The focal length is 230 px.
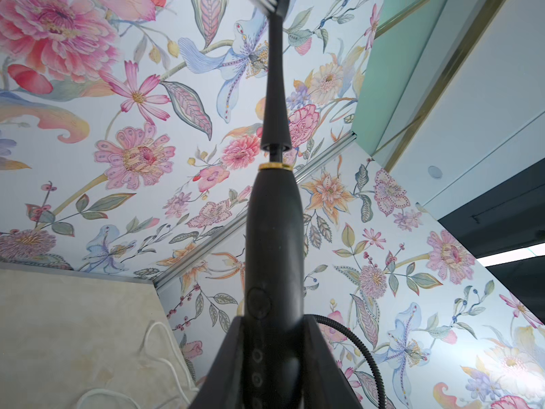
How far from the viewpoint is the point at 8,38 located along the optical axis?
241 millimetres

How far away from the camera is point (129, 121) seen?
38.3 centimetres

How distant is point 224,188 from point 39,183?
409 mm

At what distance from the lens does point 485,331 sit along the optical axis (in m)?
0.703

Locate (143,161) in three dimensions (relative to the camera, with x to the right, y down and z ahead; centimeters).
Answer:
(-25.6, -8.0, 45.7)

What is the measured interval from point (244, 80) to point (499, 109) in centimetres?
185.3

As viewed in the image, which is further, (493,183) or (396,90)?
(493,183)

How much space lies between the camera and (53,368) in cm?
38.4

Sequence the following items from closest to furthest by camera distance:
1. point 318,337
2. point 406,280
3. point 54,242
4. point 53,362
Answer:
point 318,337
point 53,362
point 54,242
point 406,280

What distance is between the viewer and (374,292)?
781 mm

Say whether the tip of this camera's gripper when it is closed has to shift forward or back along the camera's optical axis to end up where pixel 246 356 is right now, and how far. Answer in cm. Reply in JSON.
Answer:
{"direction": "back", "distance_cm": 2.3}

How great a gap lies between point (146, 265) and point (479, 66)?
82.11 inches

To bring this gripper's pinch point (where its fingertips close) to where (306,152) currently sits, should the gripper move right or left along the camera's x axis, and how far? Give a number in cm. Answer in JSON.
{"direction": "right", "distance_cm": 12.6}

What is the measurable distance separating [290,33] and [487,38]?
1589 mm

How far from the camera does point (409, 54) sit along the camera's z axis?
3.315ft

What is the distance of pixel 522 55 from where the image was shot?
120.9 cm

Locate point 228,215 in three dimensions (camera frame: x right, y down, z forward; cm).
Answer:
(-16.3, 3.9, 85.5)

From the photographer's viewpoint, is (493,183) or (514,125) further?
(493,183)

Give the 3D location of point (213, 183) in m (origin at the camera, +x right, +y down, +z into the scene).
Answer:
(-0.168, -0.057, 0.656)

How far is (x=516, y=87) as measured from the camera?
1313mm

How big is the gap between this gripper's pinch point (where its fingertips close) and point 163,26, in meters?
0.388

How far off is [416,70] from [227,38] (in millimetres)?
1241

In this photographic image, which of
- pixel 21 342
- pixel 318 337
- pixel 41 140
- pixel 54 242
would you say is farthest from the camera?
pixel 54 242

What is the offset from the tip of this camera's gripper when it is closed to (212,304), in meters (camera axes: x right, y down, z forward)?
(-0.216, 0.288, 0.740)

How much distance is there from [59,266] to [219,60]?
0.551 m

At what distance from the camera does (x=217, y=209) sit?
775mm

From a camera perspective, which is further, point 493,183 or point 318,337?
point 493,183
